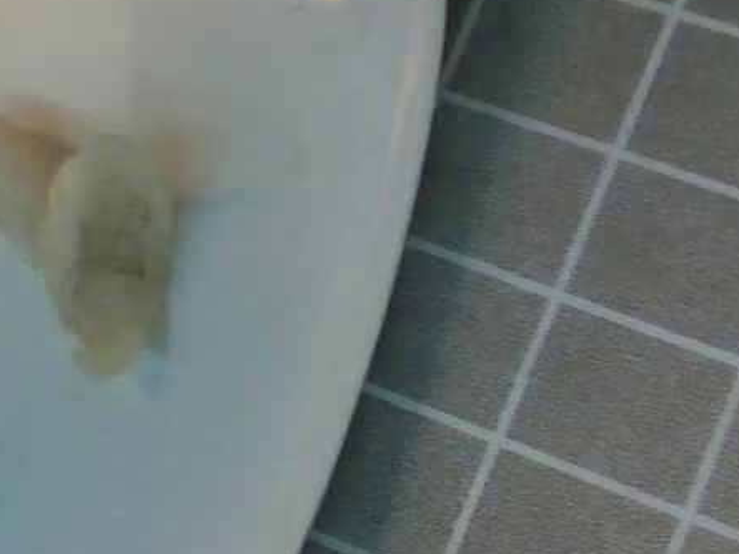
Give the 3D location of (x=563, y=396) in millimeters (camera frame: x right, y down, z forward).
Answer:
(47, 29, 367)

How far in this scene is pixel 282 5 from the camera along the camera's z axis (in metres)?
0.40

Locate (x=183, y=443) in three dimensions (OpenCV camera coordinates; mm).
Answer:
(-46, 41, 370)

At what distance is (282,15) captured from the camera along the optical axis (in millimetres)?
398

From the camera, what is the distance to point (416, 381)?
0.37m

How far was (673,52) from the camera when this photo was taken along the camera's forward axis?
39.0 cm

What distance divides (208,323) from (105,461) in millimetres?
43

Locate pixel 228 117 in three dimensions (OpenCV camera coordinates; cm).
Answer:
(-3.6, -4.1, 39.4)

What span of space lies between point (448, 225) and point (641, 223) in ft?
0.15

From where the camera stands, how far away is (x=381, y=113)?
15.04 inches

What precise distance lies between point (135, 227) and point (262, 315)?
0.127ft

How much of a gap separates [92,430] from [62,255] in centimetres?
4.5

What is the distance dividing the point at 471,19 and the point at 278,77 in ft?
0.17

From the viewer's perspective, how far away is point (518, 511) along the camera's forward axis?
1.180 feet

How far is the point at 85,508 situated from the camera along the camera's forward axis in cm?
36.9

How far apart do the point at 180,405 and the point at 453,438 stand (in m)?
0.07

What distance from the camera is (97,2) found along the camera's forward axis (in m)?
0.41

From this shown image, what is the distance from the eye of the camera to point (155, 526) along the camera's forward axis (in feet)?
1.20
